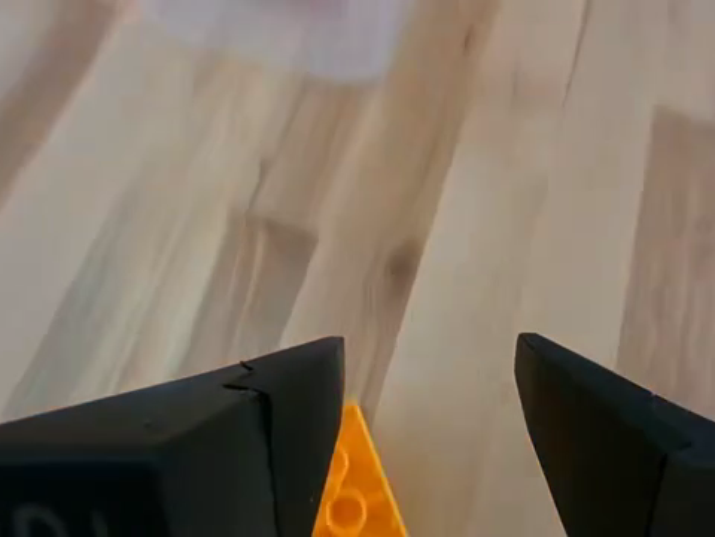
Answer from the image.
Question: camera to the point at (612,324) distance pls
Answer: 7.5 in

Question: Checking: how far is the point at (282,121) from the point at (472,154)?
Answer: 3.5 in

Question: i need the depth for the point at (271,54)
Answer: 9.2 in

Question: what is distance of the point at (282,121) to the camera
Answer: 8.8 in

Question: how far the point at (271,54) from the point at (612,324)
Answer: 7.8 in

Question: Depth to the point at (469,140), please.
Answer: 8.7 in

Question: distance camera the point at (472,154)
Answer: 8.6 in

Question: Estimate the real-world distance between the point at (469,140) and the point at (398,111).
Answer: 1.4 in

